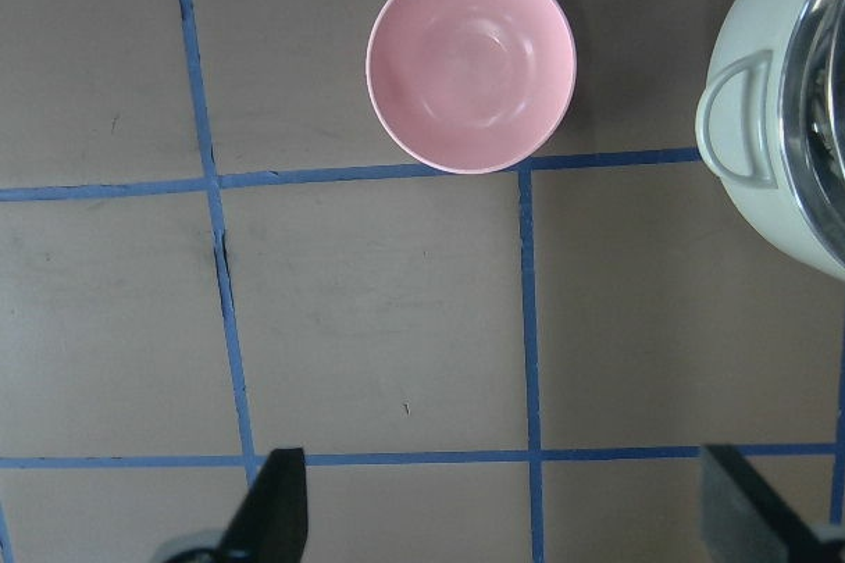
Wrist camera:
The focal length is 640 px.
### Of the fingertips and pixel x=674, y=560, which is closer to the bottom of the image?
pixel x=674, y=560

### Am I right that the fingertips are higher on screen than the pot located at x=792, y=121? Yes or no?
no

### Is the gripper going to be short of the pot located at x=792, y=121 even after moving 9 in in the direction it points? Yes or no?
no

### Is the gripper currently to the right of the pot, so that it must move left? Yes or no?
no

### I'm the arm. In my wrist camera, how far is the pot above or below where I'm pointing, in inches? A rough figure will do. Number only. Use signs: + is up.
4

